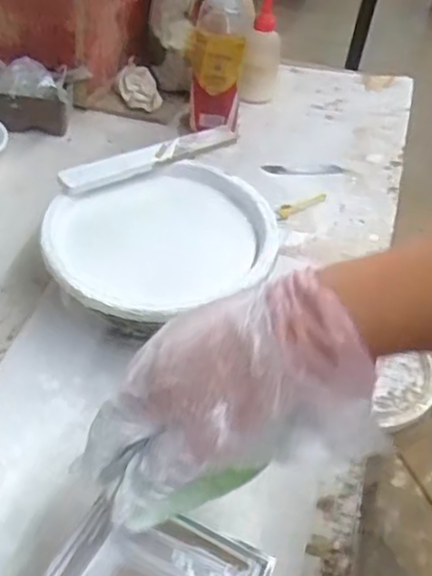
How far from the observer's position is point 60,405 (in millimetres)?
564

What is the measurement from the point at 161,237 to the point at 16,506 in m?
0.291

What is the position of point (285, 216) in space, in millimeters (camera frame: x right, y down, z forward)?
(84, -87, 802)

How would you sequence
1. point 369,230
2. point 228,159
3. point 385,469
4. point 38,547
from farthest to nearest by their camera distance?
point 385,469
point 228,159
point 369,230
point 38,547

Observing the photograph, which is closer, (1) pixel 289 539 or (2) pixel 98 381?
(1) pixel 289 539

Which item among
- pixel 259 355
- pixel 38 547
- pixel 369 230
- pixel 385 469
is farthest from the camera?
pixel 385 469

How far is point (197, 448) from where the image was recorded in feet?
1.027

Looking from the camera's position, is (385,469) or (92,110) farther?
(385,469)

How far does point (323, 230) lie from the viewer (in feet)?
2.579

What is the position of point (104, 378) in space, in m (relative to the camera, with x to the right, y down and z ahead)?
(-0.101, 0.083, 0.587)

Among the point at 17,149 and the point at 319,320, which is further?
the point at 17,149

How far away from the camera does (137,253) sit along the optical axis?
63.4 centimetres

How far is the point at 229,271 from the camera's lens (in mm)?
642

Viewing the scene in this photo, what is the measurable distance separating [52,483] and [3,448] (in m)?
0.054

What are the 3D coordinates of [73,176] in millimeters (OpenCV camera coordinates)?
(-144, -112, 653)

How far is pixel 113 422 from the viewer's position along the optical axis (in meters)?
0.335

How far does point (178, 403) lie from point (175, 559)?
0.120 meters

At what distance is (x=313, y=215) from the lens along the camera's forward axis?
81.1 cm

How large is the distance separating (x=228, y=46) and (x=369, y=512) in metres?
0.915

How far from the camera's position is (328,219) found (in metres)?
0.807

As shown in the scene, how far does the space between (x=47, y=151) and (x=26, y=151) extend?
3.1 cm

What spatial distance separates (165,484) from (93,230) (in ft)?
1.159

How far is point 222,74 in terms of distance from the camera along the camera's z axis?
86.2 cm
